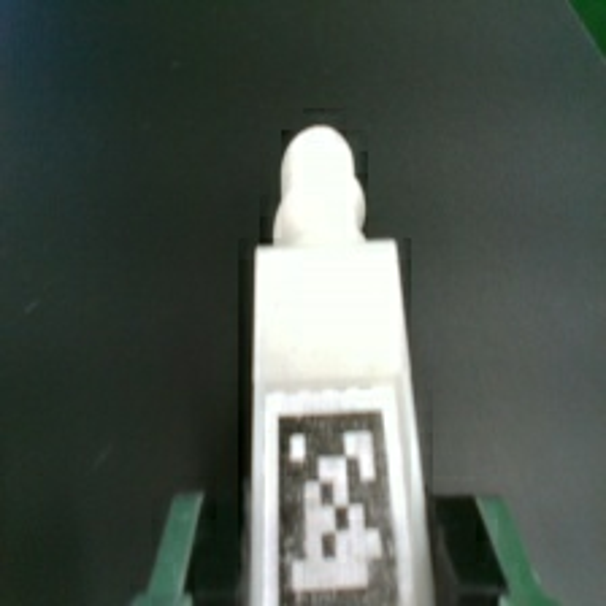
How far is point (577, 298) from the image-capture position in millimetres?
124

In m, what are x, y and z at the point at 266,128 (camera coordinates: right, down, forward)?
(-0.014, -0.032, 0.145)

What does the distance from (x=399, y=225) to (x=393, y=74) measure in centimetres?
4.0

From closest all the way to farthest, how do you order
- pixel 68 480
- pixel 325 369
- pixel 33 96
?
pixel 325 369, pixel 68 480, pixel 33 96

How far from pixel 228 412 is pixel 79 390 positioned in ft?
0.131

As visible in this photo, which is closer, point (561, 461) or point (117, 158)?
point (561, 461)

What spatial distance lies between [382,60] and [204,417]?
97 millimetres

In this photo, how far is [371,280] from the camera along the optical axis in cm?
8.8

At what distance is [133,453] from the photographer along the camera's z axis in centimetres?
10.9

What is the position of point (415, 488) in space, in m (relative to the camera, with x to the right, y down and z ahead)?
(0.019, 0.019, 0.075)

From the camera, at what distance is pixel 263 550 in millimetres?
72

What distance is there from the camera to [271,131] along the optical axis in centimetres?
14.5

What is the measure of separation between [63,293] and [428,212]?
0.110 metres

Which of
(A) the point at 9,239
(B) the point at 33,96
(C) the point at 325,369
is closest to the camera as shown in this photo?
(C) the point at 325,369

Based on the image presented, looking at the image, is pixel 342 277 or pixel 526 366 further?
pixel 526 366

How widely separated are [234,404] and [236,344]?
0.010 m

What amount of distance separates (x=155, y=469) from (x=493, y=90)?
13.0 centimetres

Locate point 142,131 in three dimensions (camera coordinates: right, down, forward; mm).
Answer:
(-56, -32, 144)

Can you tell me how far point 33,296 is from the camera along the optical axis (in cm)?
12.3

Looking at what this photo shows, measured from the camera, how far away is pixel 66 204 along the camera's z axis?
5.27 inches

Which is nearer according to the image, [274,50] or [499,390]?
[499,390]

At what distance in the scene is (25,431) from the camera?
11.0 centimetres

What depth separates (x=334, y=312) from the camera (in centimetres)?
8.6
